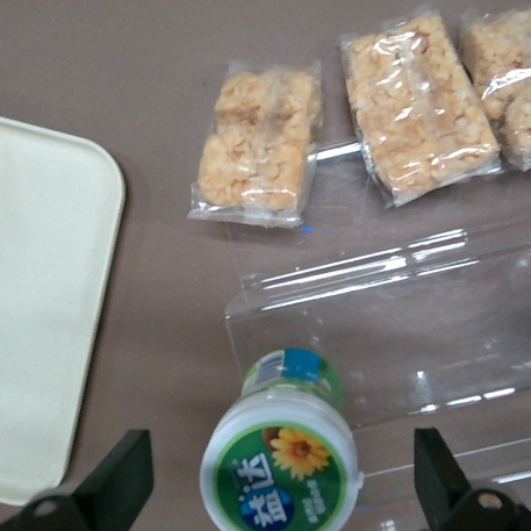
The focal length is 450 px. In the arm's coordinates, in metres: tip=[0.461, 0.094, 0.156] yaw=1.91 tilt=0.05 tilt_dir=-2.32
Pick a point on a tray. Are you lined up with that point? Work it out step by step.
Tray: pixel (29, 235)
Going straight down, the gripper lands at: (287, 433)
Gap right in the picture ≈ -0.194 m
Gap up in the picture ≈ 0.074 m
Picture right, in the arm's axes = (cos(yaw), sin(yaw)) = (cos(1.91), sin(1.91)) = (-0.333, 0.943)
Picture up, in the arm's axes = (-sin(yaw), cos(yaw)) = (-0.943, -0.333)
Move = gap right · picture right + gap up · picture up = -0.194 · (-0.333, 0.943) + 0.074 · (-0.943, -0.333) = (-0.005, -0.208) m
New position = tip + move = (0.461, 0.094) + (-0.005, -0.208) = (0.456, -0.114) m
Distance to move = √((-0.005)² + (-0.208)²) = 0.208 m
Lined up (within 0.02 m)? 0.208 ≥ 0.02, so no
